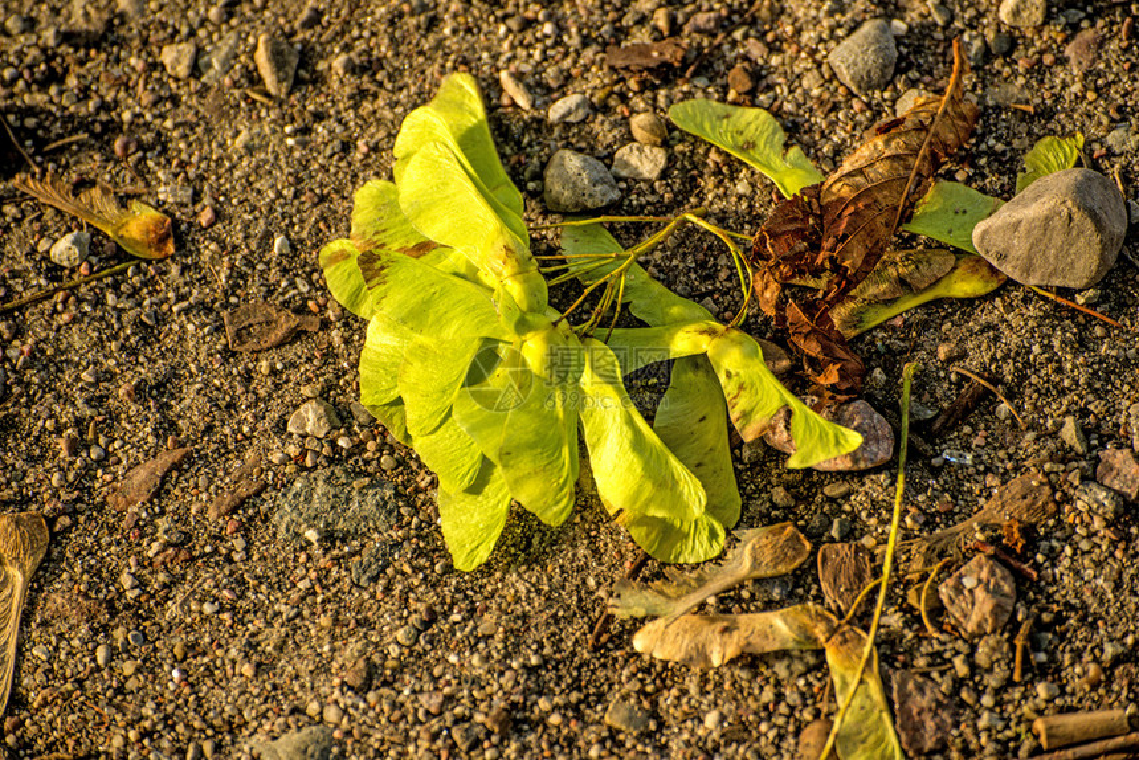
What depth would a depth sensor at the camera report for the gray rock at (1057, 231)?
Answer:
0.209 metres
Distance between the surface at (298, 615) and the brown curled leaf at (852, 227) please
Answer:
0.118 metres
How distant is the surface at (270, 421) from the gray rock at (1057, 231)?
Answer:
0.145 metres
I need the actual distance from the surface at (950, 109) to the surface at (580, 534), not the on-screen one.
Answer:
0.101 metres
